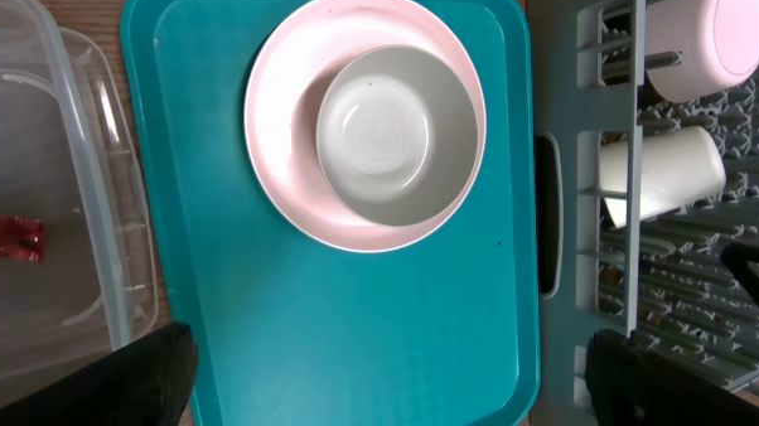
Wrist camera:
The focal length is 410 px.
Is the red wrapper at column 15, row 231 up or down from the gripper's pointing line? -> down
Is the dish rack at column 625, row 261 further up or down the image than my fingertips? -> up
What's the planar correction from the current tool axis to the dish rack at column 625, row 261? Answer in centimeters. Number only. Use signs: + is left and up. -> (-18, -11)
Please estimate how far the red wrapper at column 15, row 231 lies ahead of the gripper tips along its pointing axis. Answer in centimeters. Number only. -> 12
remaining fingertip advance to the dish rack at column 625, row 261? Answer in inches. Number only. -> 8
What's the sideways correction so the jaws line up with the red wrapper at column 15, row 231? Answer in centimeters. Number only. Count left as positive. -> +20
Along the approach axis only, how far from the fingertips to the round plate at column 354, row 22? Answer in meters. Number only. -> 0.25
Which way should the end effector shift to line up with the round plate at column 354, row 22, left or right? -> left
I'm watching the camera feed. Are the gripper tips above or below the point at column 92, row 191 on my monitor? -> below
